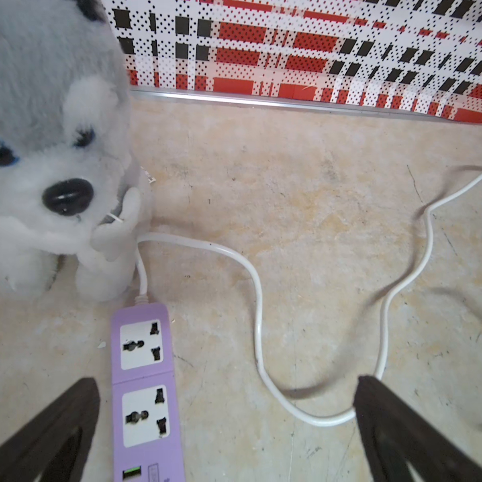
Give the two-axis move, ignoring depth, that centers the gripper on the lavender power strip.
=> 6.4 centimetres to the left and 11.8 centimetres down, roughly.
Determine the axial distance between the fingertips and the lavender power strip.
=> The lavender power strip: 7.4 centimetres.
